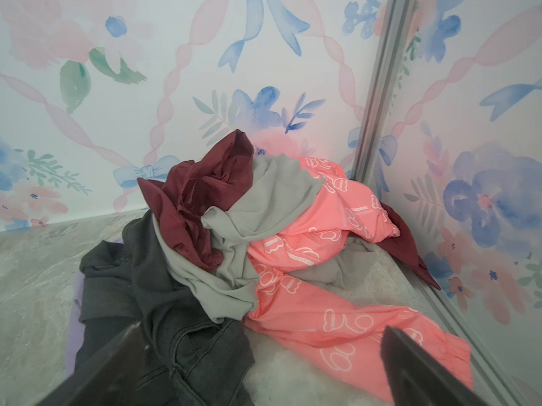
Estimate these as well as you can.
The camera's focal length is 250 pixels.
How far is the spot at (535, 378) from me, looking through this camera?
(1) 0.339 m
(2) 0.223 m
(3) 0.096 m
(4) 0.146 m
(1)
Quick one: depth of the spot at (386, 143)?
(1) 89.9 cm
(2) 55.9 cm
(2)
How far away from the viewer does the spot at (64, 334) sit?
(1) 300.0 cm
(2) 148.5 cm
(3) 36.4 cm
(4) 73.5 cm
(3)
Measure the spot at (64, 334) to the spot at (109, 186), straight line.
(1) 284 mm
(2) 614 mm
(1)
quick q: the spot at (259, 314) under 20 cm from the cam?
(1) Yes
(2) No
(2)
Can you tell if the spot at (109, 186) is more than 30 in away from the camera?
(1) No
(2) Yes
(1)
